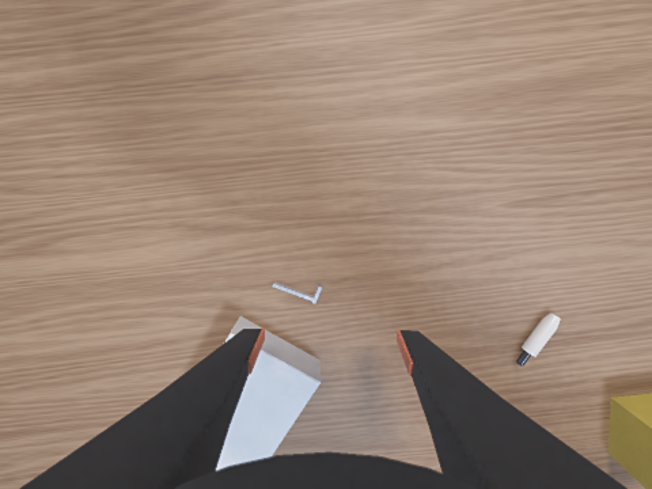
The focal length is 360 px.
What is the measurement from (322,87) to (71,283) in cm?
20.8

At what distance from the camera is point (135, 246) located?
24.2cm

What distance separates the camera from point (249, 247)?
243 mm

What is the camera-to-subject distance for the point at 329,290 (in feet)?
0.818

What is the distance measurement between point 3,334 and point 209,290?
0.144 m

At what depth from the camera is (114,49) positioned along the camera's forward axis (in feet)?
0.720

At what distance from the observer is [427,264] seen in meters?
0.247

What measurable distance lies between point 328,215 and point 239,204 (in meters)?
0.058

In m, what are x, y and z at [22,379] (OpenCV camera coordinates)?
(-0.211, 0.094, 0.258)

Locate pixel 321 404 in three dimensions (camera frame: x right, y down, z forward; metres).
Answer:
(-0.003, 0.116, 0.266)

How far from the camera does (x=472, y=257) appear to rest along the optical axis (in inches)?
9.71

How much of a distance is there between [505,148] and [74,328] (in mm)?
312

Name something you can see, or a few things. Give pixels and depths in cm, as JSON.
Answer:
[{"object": "box", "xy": [269, 398], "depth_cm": 23.2}, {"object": "hex key", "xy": [299, 292], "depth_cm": 24.6}, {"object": "plug", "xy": [538, 337], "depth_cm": 24.9}]

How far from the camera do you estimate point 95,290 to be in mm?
247

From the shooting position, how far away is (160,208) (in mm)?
237
